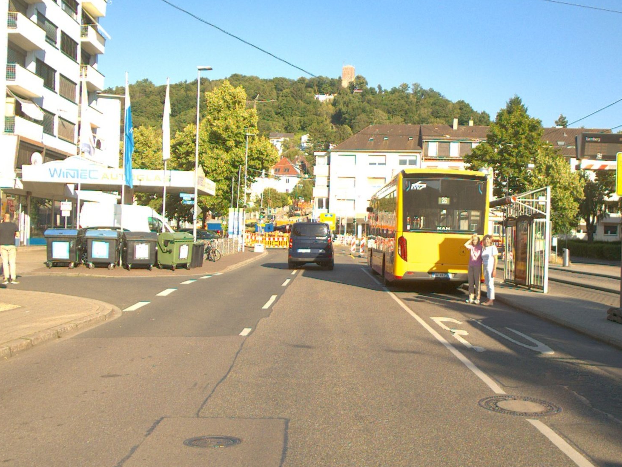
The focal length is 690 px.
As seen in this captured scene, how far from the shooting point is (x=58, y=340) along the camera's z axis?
10.7m

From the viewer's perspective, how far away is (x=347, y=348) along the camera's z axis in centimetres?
957

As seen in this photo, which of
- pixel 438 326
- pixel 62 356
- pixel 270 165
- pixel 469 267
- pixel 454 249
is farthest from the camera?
pixel 270 165

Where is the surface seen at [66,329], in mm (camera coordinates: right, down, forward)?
(-3888, 1458, 11094)

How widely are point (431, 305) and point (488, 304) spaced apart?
1.63 metres

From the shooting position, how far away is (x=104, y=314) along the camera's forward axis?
13329 millimetres

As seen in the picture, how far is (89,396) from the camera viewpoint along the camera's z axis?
22.1 feet

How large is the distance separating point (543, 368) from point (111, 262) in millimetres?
21631

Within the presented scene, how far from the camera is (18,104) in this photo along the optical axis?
40.4 metres

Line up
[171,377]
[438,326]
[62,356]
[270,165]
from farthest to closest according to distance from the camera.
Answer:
[270,165] > [438,326] > [62,356] > [171,377]

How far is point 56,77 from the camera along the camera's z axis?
146 feet

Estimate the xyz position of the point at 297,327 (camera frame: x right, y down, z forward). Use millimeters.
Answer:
(-222, 1517, 11719)

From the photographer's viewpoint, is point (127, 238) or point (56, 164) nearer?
point (127, 238)

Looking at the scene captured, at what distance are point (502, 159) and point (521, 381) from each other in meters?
53.3

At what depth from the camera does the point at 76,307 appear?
46.0 ft

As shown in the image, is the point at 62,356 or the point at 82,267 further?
the point at 82,267

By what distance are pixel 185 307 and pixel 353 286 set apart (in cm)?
690

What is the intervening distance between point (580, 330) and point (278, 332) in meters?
5.23

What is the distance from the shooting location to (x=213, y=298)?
1659 cm

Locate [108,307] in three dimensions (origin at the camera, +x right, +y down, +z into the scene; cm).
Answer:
(-429, 149, 1481)

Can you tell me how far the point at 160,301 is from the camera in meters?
16.2

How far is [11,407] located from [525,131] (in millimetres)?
53783

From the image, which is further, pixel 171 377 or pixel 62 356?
pixel 62 356
